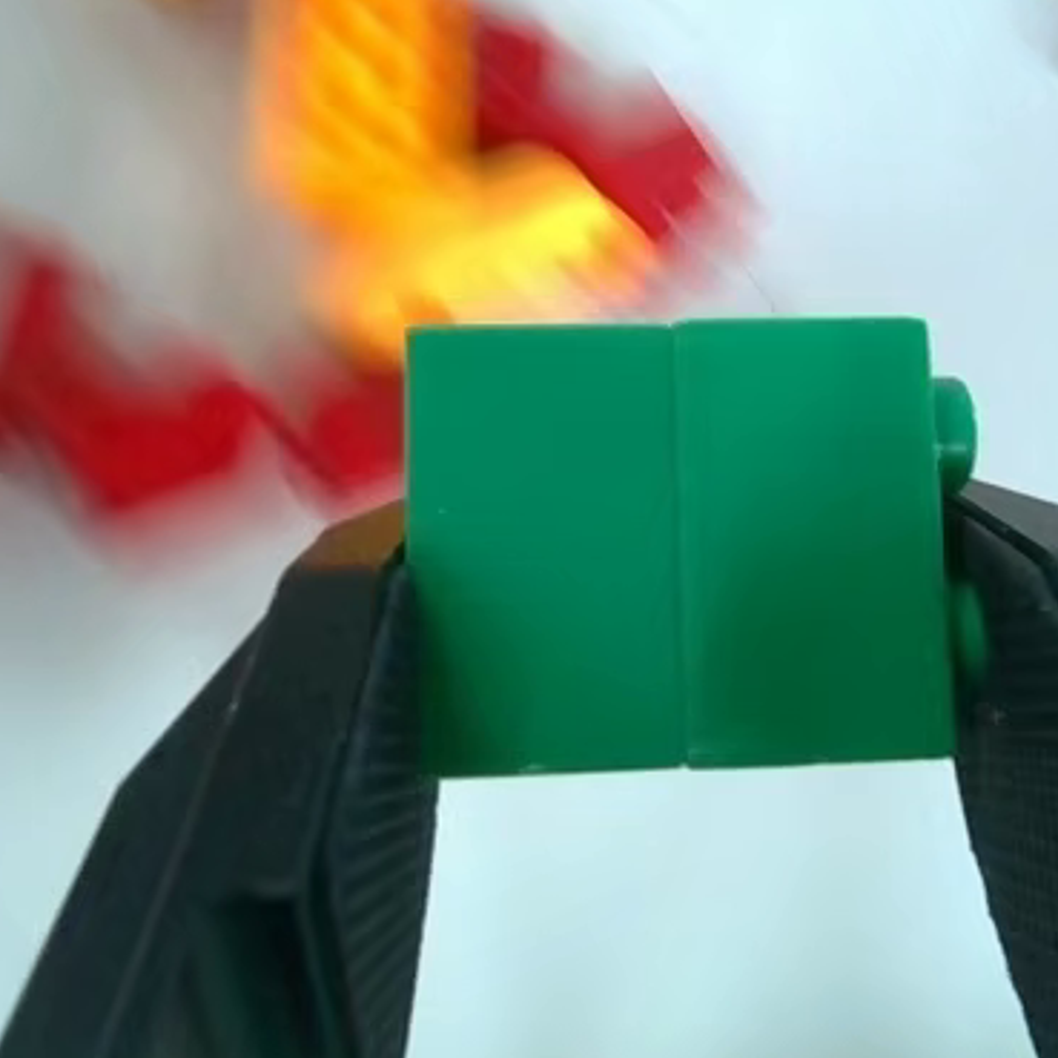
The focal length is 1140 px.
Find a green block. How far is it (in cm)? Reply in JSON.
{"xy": [660, 540], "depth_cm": 8.4}
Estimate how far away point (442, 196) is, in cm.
19.2
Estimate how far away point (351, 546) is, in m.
0.08
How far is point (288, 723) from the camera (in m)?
0.07
